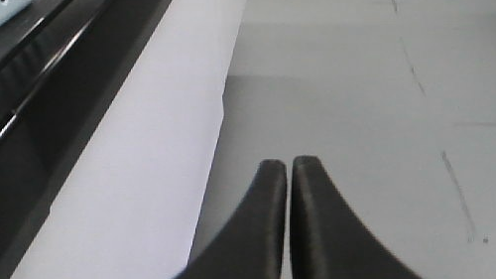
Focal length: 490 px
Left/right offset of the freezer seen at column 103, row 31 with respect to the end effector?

Roughly 149 millimetres to the left for the freezer seen at column 103, row 31.

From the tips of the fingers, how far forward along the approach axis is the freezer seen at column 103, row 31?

The freezer seen at column 103, row 31: 293 millimetres.

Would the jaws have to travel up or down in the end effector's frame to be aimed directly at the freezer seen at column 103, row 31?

In the gripper's own frame, pointing straight at the freezer seen at column 103, row 31 requires the gripper to move down.

